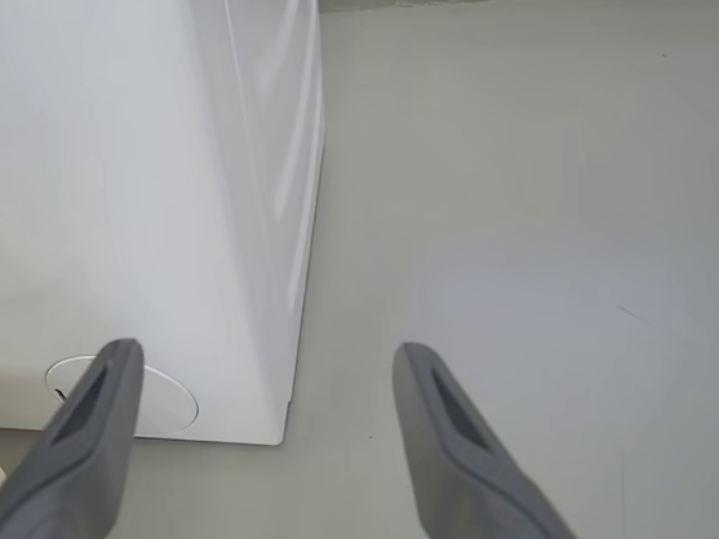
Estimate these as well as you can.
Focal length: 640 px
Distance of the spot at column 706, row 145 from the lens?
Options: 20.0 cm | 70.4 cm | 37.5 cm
70.4 cm
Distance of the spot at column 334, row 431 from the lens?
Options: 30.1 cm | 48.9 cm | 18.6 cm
48.9 cm
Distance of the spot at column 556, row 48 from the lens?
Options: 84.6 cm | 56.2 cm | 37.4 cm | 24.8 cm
84.6 cm
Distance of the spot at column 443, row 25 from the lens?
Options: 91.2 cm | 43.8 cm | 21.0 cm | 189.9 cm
91.2 cm
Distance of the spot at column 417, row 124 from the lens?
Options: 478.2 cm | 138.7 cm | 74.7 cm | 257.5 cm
74.7 cm
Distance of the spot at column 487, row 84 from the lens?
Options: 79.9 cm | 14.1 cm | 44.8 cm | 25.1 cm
79.9 cm
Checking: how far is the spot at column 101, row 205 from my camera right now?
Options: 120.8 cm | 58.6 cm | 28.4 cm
28.4 cm
